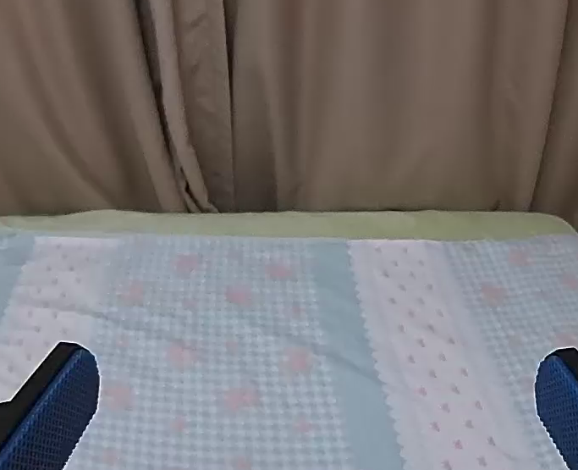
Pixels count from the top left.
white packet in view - no
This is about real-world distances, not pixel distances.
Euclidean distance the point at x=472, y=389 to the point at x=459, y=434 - 7.9cm
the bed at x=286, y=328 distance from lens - 76.6cm
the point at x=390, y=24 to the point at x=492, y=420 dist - 64.6cm
